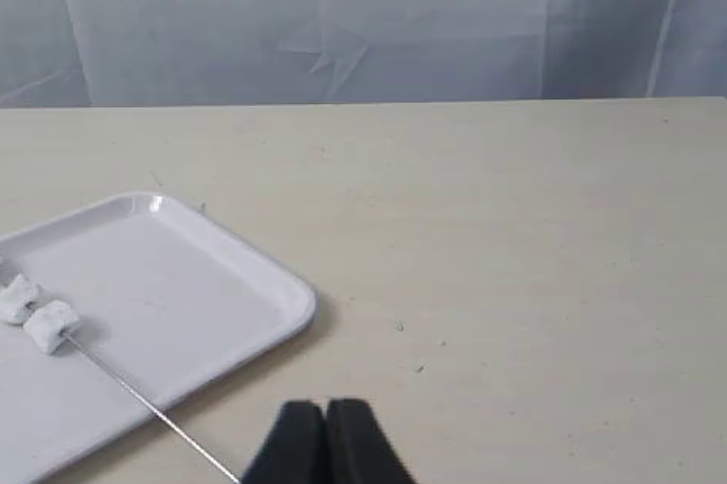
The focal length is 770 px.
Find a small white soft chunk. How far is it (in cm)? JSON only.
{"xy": [56, 318], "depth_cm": 42.1}
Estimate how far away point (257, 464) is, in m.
0.094
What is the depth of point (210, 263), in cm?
46.6
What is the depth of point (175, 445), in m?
0.347
